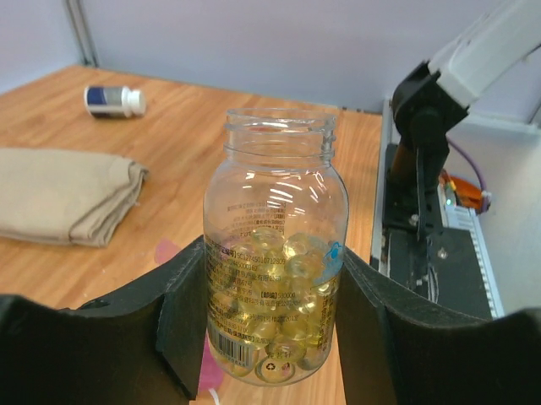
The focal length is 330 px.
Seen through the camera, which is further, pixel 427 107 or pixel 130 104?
pixel 130 104

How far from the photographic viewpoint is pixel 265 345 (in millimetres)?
108

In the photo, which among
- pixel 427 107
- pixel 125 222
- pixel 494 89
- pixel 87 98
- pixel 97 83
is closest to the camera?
pixel 427 107

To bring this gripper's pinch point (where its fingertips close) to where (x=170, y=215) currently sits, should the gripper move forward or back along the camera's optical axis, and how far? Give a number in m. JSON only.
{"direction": "forward", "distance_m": 0.244}

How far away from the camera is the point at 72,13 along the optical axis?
2.478 feet

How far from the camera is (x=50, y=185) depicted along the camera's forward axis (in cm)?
38.1

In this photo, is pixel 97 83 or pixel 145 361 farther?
pixel 97 83

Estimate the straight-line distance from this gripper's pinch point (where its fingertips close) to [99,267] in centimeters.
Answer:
25.8

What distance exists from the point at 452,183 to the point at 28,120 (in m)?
0.685

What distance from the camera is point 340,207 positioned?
0.109 m

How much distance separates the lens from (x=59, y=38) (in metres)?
0.751

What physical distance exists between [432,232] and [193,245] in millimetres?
335

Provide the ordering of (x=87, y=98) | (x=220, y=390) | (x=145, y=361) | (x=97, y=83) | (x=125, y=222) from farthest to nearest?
(x=97, y=83) → (x=87, y=98) → (x=125, y=222) → (x=220, y=390) → (x=145, y=361)

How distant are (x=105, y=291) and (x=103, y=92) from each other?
37.4cm

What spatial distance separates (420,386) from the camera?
61 millimetres

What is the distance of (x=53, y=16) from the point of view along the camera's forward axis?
72.6cm

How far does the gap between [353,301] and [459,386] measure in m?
0.052

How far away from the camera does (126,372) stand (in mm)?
63

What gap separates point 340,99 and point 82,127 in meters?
0.512

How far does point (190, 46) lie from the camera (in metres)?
0.748

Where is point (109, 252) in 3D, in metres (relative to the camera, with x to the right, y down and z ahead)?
(-0.175, 0.050, 0.346)

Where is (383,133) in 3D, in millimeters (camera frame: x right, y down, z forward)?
(190, -127, 581)

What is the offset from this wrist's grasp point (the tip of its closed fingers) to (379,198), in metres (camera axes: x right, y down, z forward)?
(0.139, -0.028, 0.291)

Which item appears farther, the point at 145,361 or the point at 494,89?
the point at 494,89

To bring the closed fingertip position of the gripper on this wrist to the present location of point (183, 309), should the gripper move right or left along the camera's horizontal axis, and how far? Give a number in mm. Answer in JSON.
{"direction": "left", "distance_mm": 26}

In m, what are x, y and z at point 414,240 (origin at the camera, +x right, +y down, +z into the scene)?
(0.162, 0.041, 0.384)
